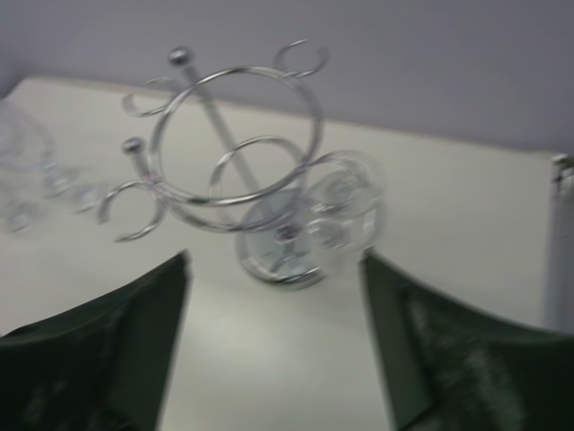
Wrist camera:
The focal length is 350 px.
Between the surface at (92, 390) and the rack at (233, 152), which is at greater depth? the rack at (233, 152)
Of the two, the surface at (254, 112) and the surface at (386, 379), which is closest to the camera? the surface at (386, 379)
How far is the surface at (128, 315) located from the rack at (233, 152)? 23.3 centimetres
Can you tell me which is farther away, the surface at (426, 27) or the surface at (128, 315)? the surface at (426, 27)
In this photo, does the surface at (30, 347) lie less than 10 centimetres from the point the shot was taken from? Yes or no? yes
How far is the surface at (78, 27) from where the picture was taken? 64.3 centimetres
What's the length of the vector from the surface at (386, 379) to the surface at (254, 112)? 57.6 centimetres
